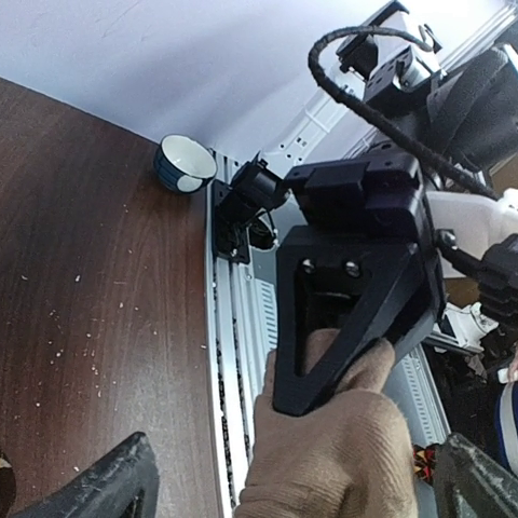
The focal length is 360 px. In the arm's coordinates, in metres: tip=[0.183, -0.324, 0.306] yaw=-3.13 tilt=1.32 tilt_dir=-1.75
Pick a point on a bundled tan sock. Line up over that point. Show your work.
Bundled tan sock: at (338, 461)
Where the gripper would land: (276, 467)
Offset right in the image ≈ 0.012 m
Offset up in the image ≈ 0.001 m
Image right, in the arm's axes = (cos(yaw), sin(yaw)) = (cos(-3.13), sin(-3.13)) = (-1.000, -0.012)
Image up, in the arm's axes = (-sin(yaw), cos(yaw)) = (0.012, -1.000)
Move = offset right × image right + offset up × image up = 0.012 × (-1.000, -0.012) + 0.001 × (0.012, -1.000) = (-0.012, -0.001) m
New position = tip + move = (0.183, -0.324) + (-0.012, -0.001) = (0.171, -0.325) m
Length of the move = √((-0.012)² + (-0.001)²) = 0.012 m
Lined up before moving (within 0.02 m)? 0.012 < 0.02, so yes
